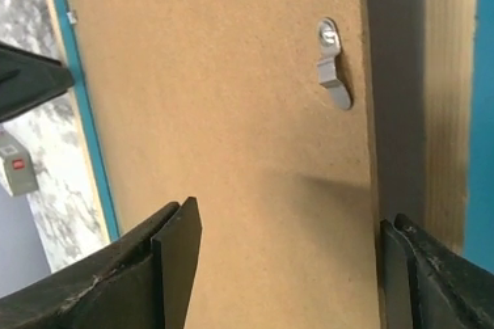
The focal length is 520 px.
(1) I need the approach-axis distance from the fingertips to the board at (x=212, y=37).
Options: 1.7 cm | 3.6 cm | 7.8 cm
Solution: 7.8 cm
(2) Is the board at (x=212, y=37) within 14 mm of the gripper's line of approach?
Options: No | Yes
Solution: No
